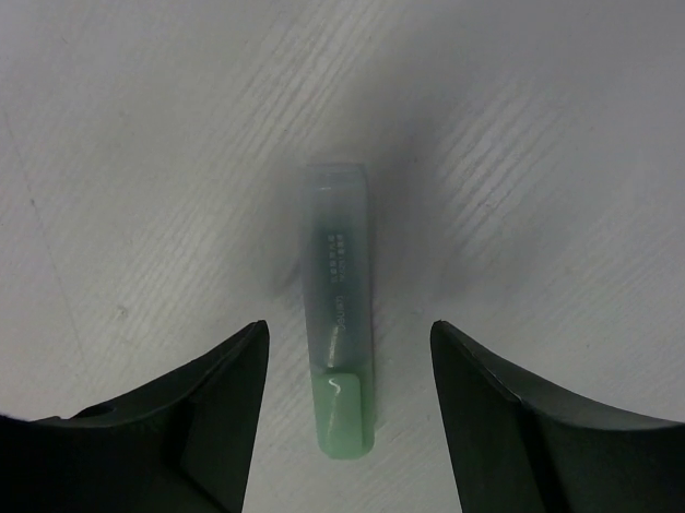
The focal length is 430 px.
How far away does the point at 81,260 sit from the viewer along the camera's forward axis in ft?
0.539

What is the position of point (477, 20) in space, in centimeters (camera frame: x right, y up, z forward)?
(4.2, 7.3, 13.1)

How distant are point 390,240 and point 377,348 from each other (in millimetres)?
45

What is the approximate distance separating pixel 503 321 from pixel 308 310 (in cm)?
7.5

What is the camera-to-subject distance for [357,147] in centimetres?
14.5

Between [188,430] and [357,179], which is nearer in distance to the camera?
[188,430]

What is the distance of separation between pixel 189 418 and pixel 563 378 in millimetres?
152

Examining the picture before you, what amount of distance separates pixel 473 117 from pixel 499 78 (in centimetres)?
1.4

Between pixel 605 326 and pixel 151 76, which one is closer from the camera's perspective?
pixel 151 76

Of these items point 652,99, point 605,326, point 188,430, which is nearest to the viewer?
point 188,430

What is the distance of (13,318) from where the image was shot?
0.175 meters

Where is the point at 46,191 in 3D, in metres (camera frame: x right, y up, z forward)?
(-0.107, 0.023, 0.156)

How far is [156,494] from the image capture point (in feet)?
0.213

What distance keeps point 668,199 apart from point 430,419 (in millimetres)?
123

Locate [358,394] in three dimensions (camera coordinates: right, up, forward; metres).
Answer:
(0.006, -0.053, 0.163)

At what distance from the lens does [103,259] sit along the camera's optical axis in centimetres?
16.4

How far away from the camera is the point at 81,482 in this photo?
5.2 cm

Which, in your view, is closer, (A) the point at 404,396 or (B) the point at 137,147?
(B) the point at 137,147

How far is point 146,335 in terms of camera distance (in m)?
0.174

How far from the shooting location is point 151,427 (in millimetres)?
63

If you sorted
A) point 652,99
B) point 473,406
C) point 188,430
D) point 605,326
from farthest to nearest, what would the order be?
point 605,326 → point 652,99 → point 473,406 → point 188,430

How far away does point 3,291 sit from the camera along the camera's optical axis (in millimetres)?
171

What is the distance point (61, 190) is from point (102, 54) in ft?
0.165
